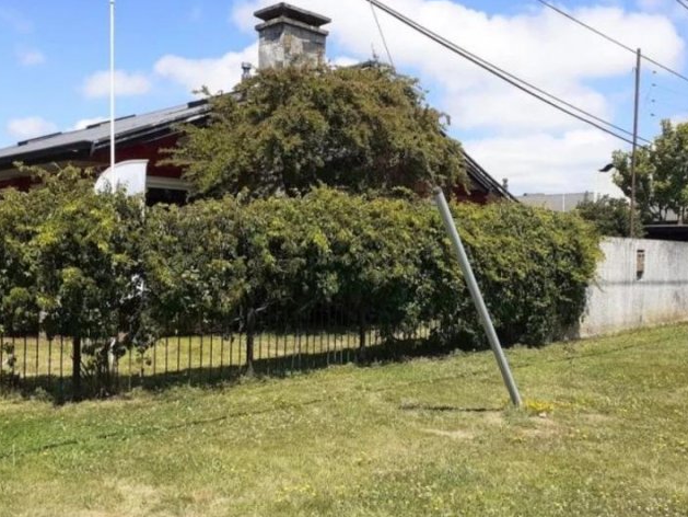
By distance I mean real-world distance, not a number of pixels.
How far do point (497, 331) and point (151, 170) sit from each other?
8394mm

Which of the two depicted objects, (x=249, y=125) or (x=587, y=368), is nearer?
(x=587, y=368)

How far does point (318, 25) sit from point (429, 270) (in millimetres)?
9527

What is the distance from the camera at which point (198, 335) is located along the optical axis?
29.4 ft

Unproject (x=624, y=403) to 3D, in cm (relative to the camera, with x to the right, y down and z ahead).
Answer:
(306, 158, 819)

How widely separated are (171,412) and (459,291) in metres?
5.04

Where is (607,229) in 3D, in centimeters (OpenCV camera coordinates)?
(1082, -119, 3059)

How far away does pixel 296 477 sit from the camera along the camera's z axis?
5.28 meters

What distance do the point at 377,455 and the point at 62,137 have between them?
17479 millimetres

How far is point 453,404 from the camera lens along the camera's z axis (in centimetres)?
782

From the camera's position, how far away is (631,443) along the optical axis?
6.52m

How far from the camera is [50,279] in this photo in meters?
7.41

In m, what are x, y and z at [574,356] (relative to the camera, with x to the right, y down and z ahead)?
(3.60, 1.52, 11.68)

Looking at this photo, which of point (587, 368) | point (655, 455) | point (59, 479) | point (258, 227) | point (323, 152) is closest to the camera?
point (59, 479)

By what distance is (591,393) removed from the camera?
8699 mm

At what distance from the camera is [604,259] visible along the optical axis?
14.2m

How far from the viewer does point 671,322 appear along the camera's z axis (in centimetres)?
1719

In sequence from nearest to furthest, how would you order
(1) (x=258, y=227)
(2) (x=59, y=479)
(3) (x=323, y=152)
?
1. (2) (x=59, y=479)
2. (1) (x=258, y=227)
3. (3) (x=323, y=152)

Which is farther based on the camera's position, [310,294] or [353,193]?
[353,193]

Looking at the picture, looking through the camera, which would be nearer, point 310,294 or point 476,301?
point 476,301

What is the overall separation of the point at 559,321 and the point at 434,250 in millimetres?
3970

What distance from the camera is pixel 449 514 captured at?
456cm

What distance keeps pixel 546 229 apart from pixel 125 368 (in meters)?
7.25
